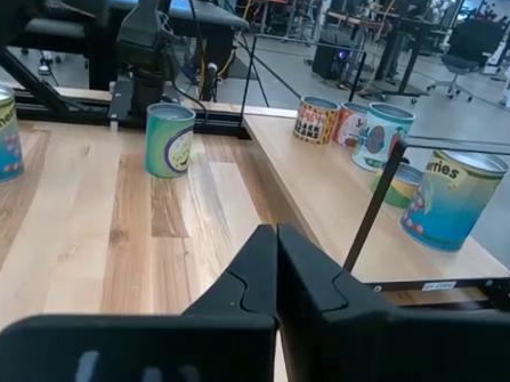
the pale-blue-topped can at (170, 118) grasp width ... 5.9 cm
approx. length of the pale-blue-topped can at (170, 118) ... 10.8 cm
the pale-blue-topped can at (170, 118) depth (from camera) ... 50.9 cm
